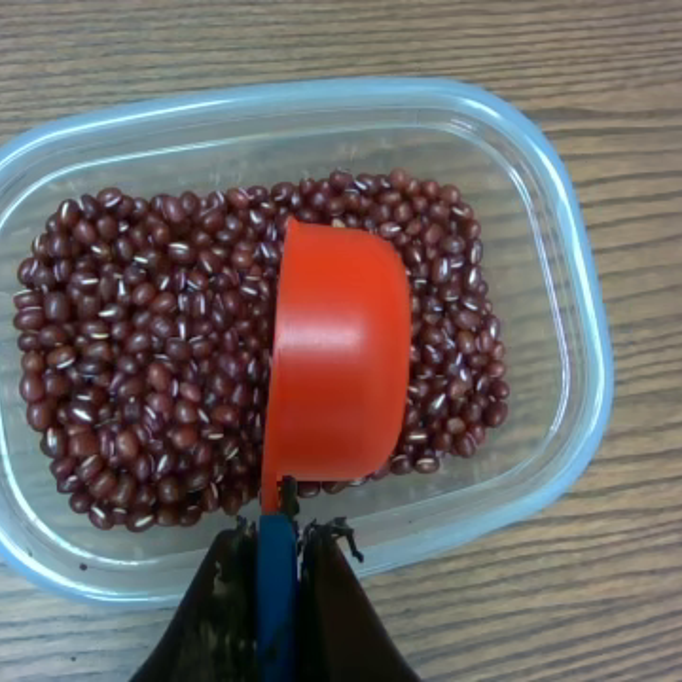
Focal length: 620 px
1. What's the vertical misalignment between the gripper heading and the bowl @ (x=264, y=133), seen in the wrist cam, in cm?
5cm up
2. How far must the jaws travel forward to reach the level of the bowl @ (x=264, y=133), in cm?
9cm
